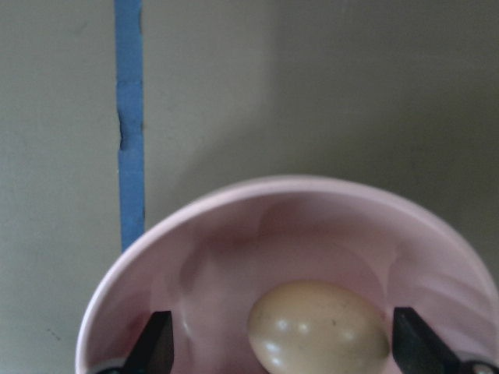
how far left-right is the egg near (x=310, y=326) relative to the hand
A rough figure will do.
Right 1cm

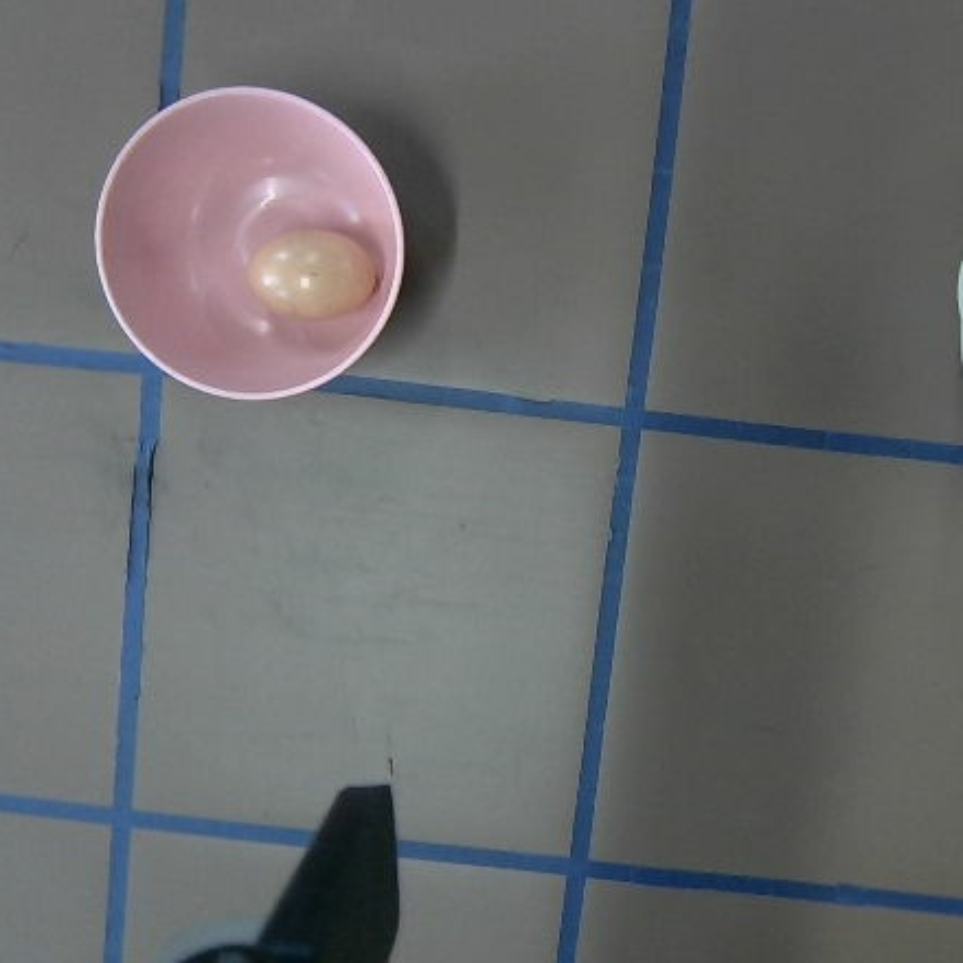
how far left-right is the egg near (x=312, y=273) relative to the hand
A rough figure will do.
Left 15cm

